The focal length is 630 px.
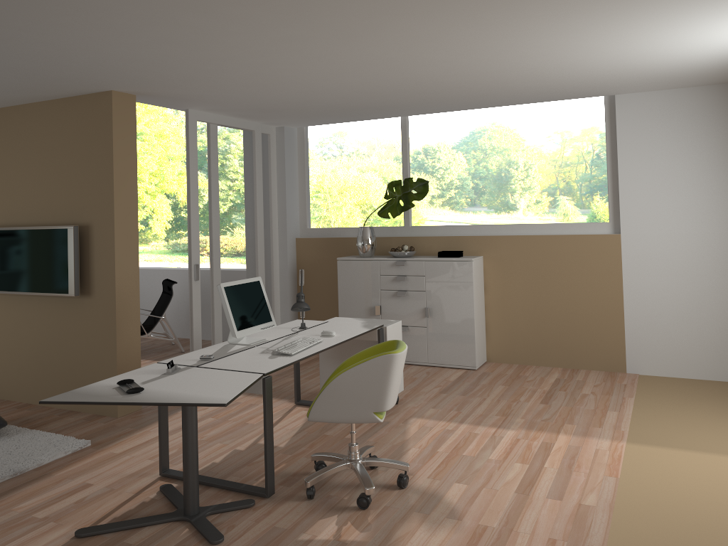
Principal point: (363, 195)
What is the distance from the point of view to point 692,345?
18.5 ft

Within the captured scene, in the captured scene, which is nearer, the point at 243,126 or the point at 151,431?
the point at 151,431

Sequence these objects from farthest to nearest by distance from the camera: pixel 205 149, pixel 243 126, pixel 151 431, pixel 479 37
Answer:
pixel 243 126 > pixel 205 149 > pixel 151 431 > pixel 479 37

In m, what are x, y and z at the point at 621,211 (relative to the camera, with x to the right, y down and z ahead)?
(2.43, 0.15, 5.91)

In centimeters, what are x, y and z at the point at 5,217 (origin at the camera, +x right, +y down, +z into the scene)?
(-323, 20, 563)

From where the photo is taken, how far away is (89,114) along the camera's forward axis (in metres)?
5.17

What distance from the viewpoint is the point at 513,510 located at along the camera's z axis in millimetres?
3253

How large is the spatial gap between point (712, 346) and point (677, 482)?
2446mm

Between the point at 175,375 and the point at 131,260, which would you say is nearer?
the point at 175,375

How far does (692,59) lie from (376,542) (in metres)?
3.88

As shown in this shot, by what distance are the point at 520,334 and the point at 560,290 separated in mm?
608

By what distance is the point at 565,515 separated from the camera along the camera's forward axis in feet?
10.4

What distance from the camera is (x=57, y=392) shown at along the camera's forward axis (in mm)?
5292

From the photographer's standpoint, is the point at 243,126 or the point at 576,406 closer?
the point at 576,406

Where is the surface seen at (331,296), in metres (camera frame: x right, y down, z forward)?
(-0.38, 1.17, 7.28)

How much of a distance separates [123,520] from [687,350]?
190 inches

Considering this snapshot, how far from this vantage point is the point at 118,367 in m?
5.01

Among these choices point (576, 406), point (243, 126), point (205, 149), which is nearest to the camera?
point (576, 406)

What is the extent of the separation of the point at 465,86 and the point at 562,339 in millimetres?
2701

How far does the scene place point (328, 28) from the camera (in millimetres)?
3555

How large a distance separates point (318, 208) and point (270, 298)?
3.90ft

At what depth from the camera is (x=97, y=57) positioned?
4.05 metres

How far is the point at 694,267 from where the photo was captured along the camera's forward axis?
564 cm
